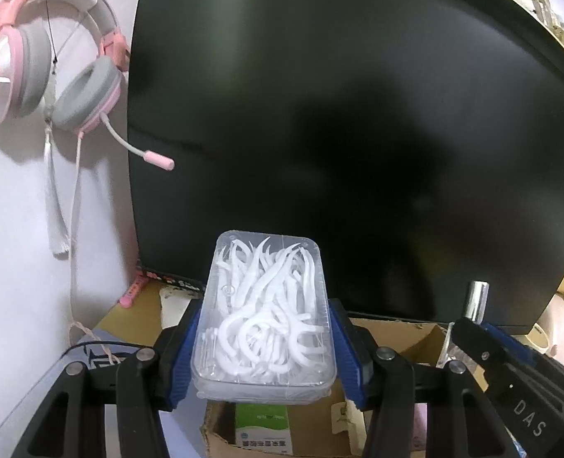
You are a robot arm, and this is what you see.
* **camera-to-green-and-white packet @ (x=265, y=428) distance:** 16 cm
* **camera-to-large black monitor @ (x=351, y=141) distance:** 19 cm
* **camera-to-spot at pixel (x=361, y=245) distance:** 23 cm
* **camera-to-spot at pixel (x=288, y=427) distance:** 17 cm
* **camera-to-spot at pixel (x=145, y=319) distance:** 32 cm
* **camera-to-spot at pixel (x=46, y=254) distance:** 22 cm
* **camera-nearest of the spot at pixel (x=203, y=425) and the spot at pixel (x=268, y=93):** the spot at pixel (x=203, y=425)
* **the spot at pixel (x=102, y=237) camera range:** 33 cm
